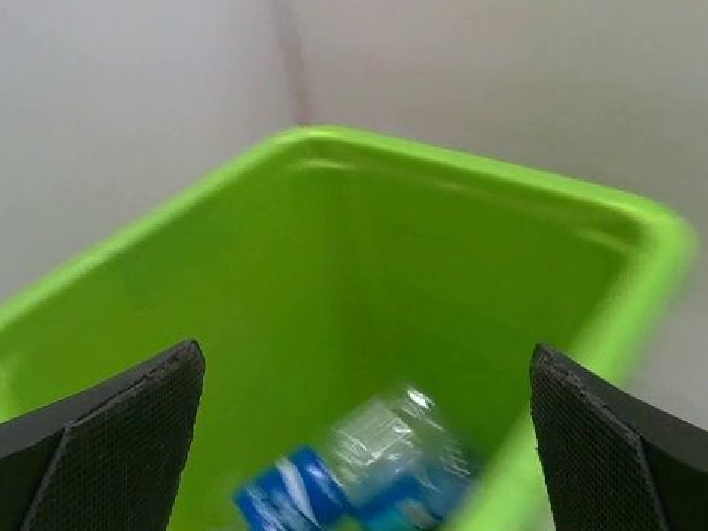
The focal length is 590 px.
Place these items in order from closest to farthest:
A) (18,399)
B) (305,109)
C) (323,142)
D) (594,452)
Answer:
(594,452) → (18,399) → (323,142) → (305,109)

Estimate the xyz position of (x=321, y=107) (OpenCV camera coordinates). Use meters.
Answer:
(-0.035, -0.178, 0.677)

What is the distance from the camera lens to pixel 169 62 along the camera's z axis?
56.5cm

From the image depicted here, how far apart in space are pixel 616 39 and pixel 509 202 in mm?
159

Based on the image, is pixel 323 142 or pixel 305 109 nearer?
pixel 323 142

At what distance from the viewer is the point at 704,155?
41.8 cm

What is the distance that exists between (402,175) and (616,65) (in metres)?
0.178

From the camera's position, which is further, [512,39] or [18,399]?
[512,39]

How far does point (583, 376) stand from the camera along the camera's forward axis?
0.380 feet

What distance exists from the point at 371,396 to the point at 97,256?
0.307 metres

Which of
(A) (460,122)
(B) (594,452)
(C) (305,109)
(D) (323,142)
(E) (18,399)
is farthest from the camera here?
(C) (305,109)

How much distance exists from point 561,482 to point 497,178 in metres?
0.274

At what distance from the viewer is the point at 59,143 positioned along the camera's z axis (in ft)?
1.692

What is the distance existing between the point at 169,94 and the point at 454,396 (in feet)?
1.272

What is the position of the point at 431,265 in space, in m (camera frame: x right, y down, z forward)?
(0.060, 0.000, 0.448)

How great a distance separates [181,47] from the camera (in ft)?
1.860

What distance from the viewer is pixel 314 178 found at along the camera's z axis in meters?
0.461

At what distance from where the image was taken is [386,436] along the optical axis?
52.6 centimetres

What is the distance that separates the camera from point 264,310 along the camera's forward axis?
0.475m

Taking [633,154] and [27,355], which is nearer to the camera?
[27,355]

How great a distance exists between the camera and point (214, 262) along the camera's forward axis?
430mm

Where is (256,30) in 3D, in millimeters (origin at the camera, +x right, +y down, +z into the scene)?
(-99, -241, 623)

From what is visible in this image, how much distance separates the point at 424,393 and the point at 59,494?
479 millimetres
